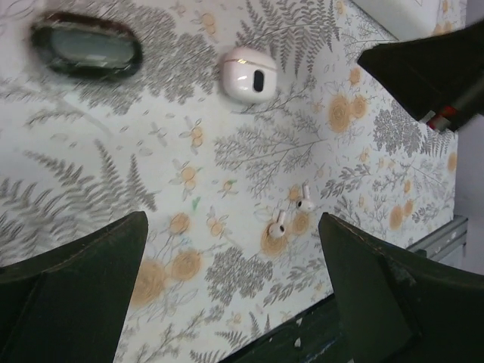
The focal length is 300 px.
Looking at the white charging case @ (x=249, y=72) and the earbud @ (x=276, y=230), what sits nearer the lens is the white charging case.
